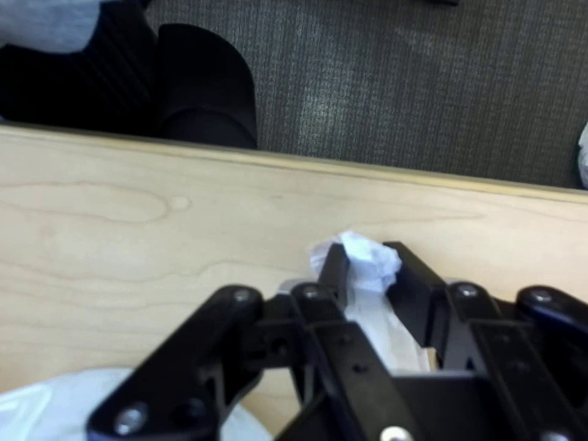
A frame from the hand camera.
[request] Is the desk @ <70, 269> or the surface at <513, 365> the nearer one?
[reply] the surface at <513, 365>
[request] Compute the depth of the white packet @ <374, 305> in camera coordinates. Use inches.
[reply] 4.8 in
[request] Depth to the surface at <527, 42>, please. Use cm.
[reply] 90.5 cm
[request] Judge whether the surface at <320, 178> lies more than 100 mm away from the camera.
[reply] yes
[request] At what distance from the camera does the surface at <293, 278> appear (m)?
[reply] 0.168 m
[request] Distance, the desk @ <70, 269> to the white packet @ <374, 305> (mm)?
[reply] 110 mm
